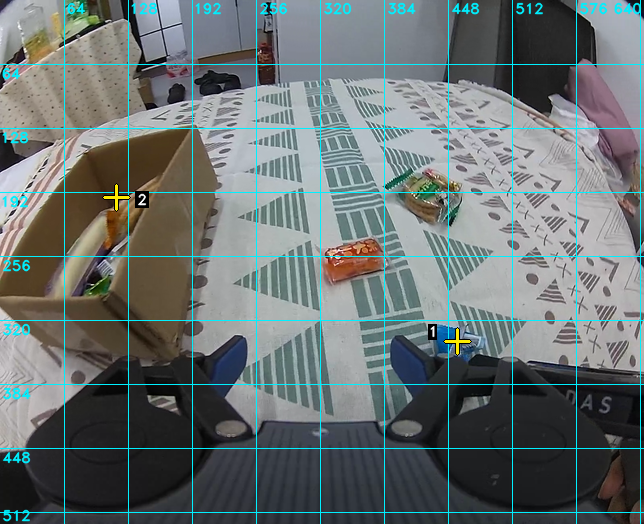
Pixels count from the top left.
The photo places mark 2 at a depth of 29cm.
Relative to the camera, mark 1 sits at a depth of 20cm.
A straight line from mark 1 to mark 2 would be 38cm long.
